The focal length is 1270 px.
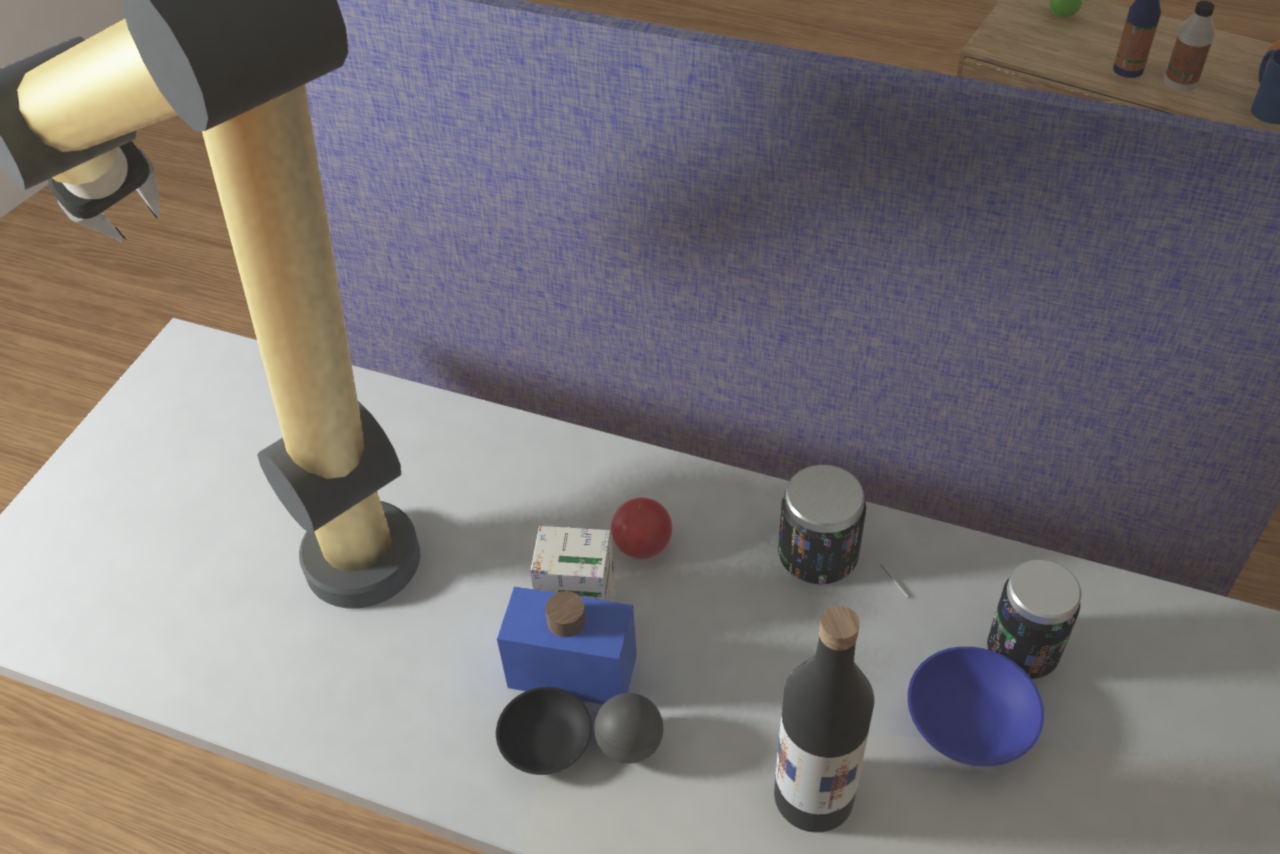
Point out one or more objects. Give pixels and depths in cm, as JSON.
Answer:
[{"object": "jar", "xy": [821, 524], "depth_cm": 129.2}, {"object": "block", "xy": [572, 659], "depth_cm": 122.8}]

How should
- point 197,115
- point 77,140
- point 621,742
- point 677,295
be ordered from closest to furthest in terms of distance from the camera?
1. point 197,115
2. point 77,140
3. point 621,742
4. point 677,295

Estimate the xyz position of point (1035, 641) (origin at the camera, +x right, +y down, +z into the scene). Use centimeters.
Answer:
(38.1, 20.7, 122.8)

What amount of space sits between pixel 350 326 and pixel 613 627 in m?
0.941

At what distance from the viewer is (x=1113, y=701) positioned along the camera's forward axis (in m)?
1.266

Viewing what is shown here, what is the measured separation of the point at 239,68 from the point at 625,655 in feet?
2.217

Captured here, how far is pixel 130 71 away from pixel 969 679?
36.77 inches

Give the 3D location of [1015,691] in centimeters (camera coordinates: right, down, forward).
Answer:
(37.1, 26.1, 125.7)

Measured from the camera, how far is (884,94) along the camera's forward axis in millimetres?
1350

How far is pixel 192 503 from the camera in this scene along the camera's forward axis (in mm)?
1474

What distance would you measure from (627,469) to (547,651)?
31.7 cm

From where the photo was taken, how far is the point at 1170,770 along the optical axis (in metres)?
1.215

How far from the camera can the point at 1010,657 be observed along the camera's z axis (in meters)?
1.265

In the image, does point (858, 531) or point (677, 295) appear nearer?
point (858, 531)

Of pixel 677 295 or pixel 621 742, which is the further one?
pixel 677 295

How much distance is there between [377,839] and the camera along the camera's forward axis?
7.058ft

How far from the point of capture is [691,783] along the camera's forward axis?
1.224 meters

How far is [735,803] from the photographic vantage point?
3.966 ft
